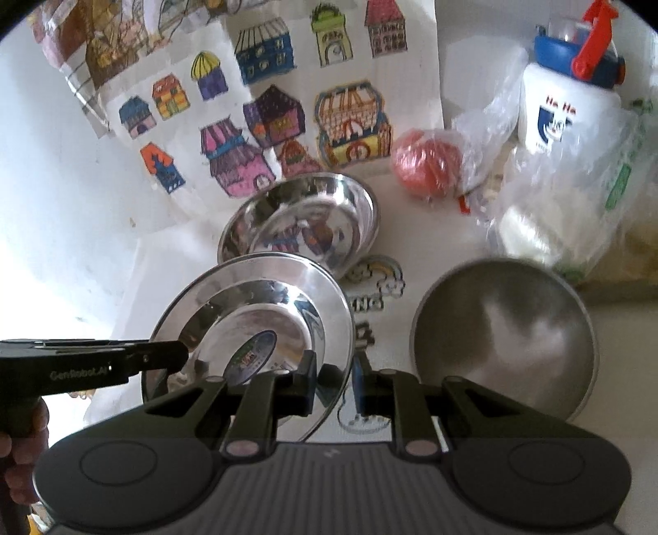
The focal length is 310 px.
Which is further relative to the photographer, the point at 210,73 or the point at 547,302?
the point at 210,73

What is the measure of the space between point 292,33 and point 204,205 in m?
0.249

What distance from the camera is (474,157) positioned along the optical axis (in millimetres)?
237

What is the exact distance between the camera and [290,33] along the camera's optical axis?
8.08 inches

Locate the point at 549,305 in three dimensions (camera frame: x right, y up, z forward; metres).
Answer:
(0.140, -0.014, 0.162)

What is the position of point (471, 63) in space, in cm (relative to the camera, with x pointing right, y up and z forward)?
(13.7, 22.1, 22.0)

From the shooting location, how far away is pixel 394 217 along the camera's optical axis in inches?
11.63

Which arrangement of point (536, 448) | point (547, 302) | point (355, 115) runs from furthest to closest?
1. point (355, 115)
2. point (547, 302)
3. point (536, 448)

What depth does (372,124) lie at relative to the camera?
0.947 ft

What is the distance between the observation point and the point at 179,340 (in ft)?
0.618

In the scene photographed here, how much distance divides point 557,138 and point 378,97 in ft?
0.585

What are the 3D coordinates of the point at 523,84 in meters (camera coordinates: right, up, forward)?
(0.179, 0.188, 0.197)

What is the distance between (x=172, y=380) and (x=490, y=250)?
0.886 ft

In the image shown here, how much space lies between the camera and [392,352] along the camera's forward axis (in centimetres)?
22.3

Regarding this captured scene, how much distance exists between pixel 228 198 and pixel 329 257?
18.5cm

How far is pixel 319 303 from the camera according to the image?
172 mm

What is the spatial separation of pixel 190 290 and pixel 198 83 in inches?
8.45

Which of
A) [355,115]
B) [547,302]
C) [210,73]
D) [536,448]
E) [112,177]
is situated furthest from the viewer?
[112,177]

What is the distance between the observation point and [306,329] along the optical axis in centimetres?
17.6

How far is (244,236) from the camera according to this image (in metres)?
0.307

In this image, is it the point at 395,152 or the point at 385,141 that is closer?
the point at 395,152

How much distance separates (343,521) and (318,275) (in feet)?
0.474

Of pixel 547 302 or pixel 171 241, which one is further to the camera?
pixel 171 241
